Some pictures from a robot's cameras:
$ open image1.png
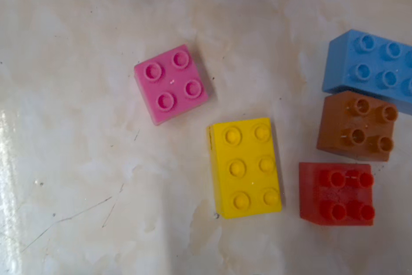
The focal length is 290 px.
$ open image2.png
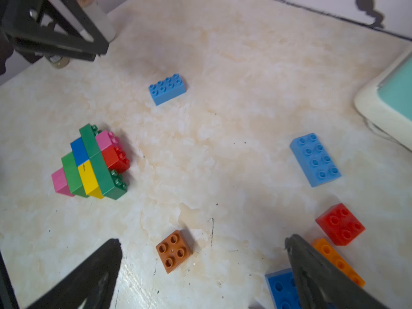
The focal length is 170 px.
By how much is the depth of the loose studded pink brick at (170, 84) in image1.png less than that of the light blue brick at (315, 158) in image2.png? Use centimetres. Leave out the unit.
7.1
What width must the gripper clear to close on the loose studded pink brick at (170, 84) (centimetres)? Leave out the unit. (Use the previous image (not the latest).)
3.4
